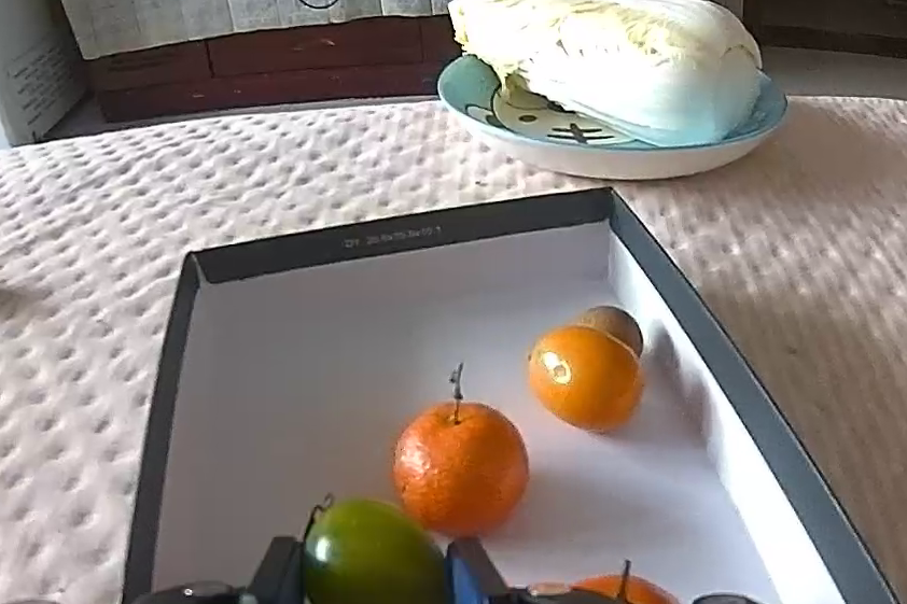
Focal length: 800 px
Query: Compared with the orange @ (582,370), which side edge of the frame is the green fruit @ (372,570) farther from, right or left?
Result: right
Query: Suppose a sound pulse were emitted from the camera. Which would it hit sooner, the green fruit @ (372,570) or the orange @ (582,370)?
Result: the green fruit
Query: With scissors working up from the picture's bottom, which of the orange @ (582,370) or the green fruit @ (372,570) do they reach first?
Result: the green fruit
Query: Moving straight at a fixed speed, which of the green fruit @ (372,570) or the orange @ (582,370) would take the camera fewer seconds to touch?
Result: the green fruit
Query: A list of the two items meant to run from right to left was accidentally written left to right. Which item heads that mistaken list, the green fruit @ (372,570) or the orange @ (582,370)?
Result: the green fruit
